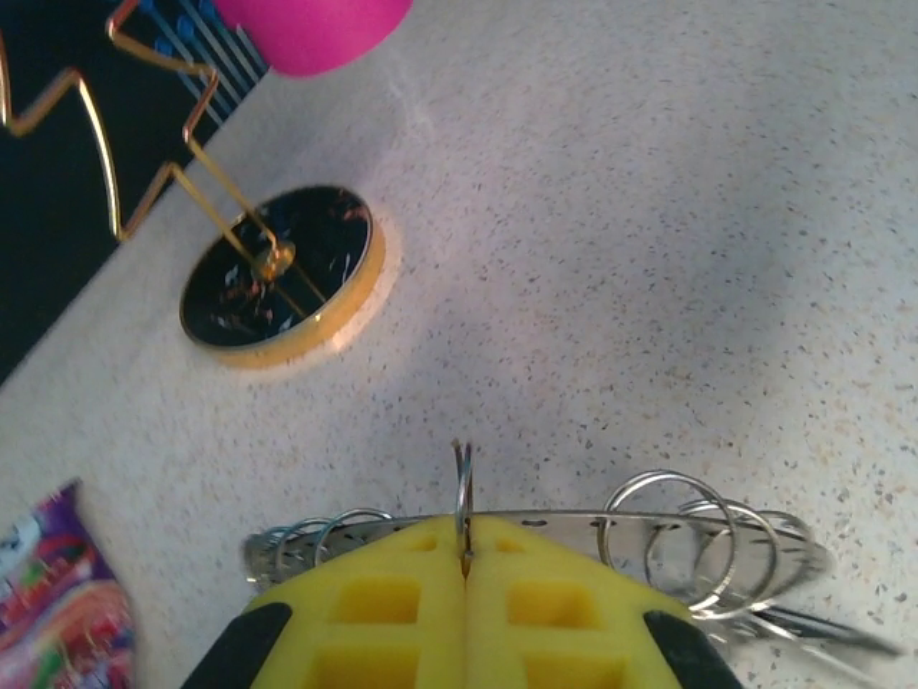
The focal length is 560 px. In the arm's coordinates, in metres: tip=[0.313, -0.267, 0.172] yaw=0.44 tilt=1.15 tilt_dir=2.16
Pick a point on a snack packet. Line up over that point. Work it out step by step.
Snack packet: at (58, 610)
Spot straight below the gripper: (599, 671)
Error right in the image ≈ -0.263 m
Error up in the image ≈ 0.031 m
Image right, in the arm's axes = (cos(yaw), sin(yaw)) = (cos(0.44), sin(0.44)) = (0.905, 0.426)
Image up, in the arm's axes = (-sin(yaw), cos(yaw)) = (-0.426, 0.905)
Move = error right · image right + error up · image up = -0.263 · (0.905, 0.426) + 0.031 · (-0.426, 0.905) = (-0.251, -0.084) m
Goal = tip + move = (0.313, -0.267) + (-0.251, -0.084) = (0.062, -0.351) m
Length of the move = √((-0.251)² + (-0.084)²) = 0.265 m
Already lined up (within 0.02 m)? 0.265 ≥ 0.02, so no
